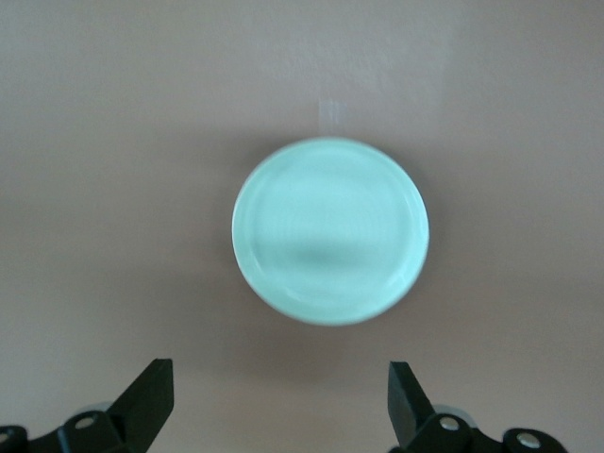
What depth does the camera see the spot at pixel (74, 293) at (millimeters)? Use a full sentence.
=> Measured from the camera, the spot at pixel (74, 293) is 408mm away.
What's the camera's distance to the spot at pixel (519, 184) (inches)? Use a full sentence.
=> In camera coordinates, the spot at pixel (519, 184) has a depth of 13.1in.
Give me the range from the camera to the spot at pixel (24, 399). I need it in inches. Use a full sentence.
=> The distance from the camera to the spot at pixel (24, 399) is 18.4in.
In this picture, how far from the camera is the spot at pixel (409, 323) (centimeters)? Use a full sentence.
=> In camera coordinates, the spot at pixel (409, 323) has a depth of 39.0cm.
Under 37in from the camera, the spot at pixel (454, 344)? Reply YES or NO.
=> YES
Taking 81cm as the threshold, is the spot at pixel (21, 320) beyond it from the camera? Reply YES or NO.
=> NO
